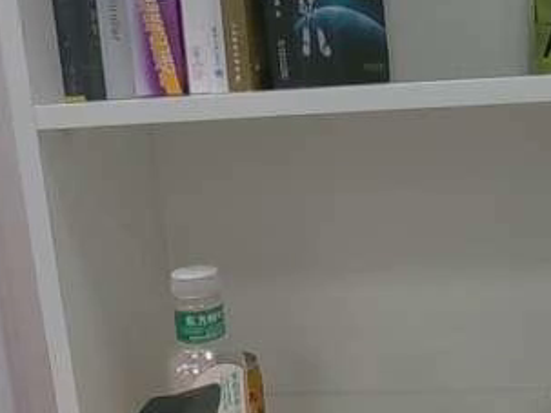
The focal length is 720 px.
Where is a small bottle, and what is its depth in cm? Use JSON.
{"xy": [200, 324], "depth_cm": 55.3}
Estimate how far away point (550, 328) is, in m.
0.74
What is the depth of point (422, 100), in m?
0.44
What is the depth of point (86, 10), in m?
0.55
